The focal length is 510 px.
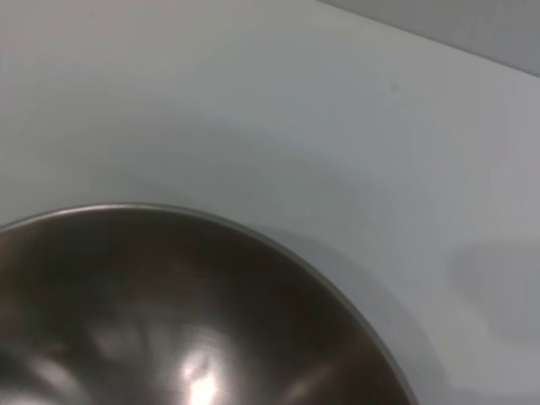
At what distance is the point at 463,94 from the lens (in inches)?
12.03

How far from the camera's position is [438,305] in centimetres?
24.7

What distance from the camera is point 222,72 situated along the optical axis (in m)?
0.311

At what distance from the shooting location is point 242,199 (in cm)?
27.8

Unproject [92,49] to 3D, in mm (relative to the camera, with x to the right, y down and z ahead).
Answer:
(-112, -94, 315)

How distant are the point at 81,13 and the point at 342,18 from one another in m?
0.165

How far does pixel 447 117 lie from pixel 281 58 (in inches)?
4.16

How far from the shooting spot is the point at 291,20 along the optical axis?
1.078 feet

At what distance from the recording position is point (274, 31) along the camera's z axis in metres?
0.325

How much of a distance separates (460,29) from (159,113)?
0.617 ft

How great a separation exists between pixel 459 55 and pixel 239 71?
0.136 metres

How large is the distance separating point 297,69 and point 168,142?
0.091 metres

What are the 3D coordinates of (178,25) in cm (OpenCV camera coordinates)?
(-6.1, -11.2, 32.3)

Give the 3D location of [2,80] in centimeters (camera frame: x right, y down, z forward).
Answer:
(-16.2, -7.3, 30.6)

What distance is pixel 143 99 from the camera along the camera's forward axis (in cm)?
30.2

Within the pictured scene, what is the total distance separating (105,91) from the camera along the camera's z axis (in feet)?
0.996

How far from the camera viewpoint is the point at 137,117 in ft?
0.975

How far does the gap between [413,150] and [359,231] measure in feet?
0.199
